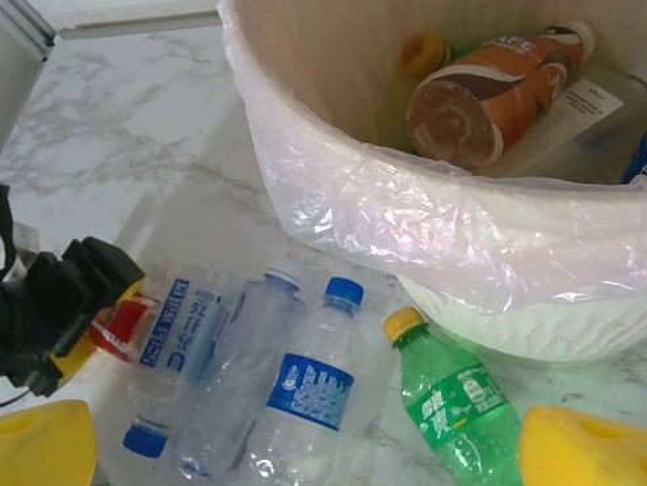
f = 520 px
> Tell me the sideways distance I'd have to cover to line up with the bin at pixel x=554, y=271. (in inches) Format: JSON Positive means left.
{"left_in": -2.4}
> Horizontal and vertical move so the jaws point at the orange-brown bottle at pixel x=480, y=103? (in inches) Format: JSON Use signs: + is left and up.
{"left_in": -3.5, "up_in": 0.9}
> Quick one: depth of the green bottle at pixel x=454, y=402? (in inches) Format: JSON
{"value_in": 12.9}
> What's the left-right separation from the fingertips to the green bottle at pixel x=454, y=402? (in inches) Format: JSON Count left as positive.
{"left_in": -3.7}
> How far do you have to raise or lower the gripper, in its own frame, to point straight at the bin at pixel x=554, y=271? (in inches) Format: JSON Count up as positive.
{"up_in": 0.4}
